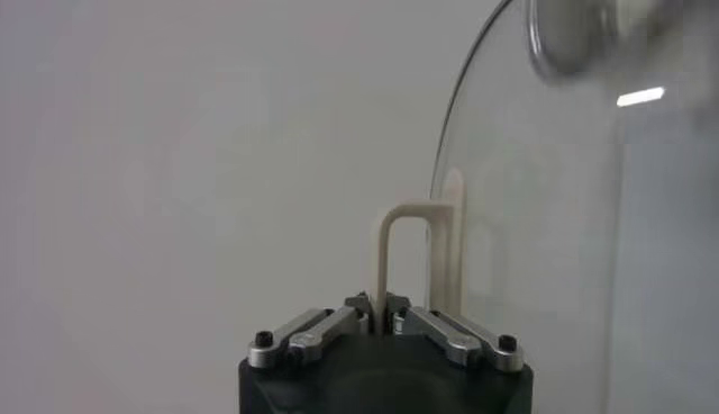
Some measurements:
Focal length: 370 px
Say the depth of the spot at (322, 52).
0.583 m
How far does the spot at (322, 52) sit from the spot at (153, 154)?
0.327 m
Guess how far the spot at (264, 277) is from the lens.
0.612 m
The spot at (279, 161) from the spot at (399, 63), distance?
0.244 m
Please report the distance between the lens and the spot at (203, 395).
0.630 m
Estimate the camera's range to the spot at (153, 154).
0.614 m
what's the real distance the spot at (264, 277) to the spot at (416, 123)
0.348 m
The spot at (399, 63) — depth?
0.576 m
